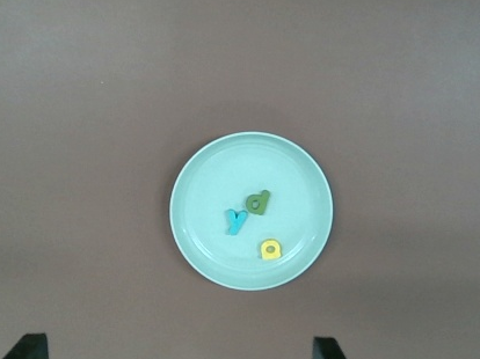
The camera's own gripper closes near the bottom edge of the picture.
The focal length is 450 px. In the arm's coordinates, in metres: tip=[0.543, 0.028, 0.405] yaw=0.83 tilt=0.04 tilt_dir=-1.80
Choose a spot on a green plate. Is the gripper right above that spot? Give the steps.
Green plate: at (205, 250)
Going straight down, the gripper lands at: (212, 188)
Offset right in the image: about -0.009 m
Offset up in the image: about -0.080 m
Image right, in the arm's axes = (cos(yaw), sin(yaw)) = (cos(0.83), sin(0.83)) = (0.675, 0.738)
Image up, in the arm's axes = (-sin(yaw), cos(yaw)) = (-0.738, 0.675)
Move = offset right * image right + offset up * image up = -0.009 * (0.675, 0.738) + (-0.080) * (-0.738, 0.675) = (0.053, -0.061) m
New position = tip + move = (0.543, 0.028) + (0.053, -0.061) = (0.596, -0.033) m
Length of the move = sqrt(0.053^2 + (-0.061)^2) = 0.081 m
Lined up (within 0.02 m)? 0.081 >= 0.02, so no
